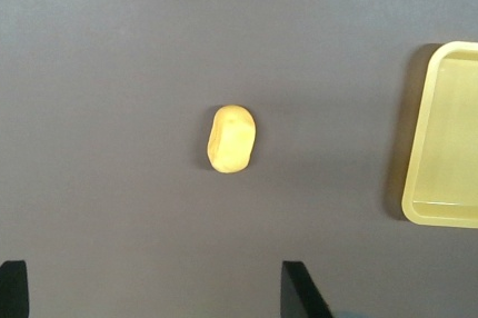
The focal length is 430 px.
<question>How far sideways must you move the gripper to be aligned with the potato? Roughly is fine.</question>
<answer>Around 74mm right.</answer>
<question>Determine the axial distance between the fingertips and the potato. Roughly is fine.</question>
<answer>Still 401mm.</answer>
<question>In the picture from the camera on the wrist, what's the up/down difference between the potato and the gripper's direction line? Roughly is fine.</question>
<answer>Should be 12mm up.</answer>
